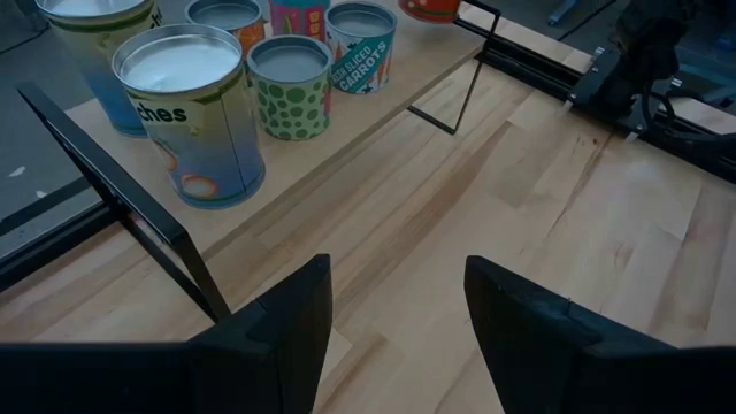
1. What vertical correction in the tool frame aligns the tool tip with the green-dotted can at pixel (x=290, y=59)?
Go 68 mm up.
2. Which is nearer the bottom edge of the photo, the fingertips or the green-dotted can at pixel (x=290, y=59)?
The fingertips are nearer the bottom of the photo than the green-dotted can at pixel (x=290, y=59).
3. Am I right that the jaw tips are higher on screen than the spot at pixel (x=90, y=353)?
Yes.
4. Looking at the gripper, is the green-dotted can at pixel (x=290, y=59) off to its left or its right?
I'd say left.
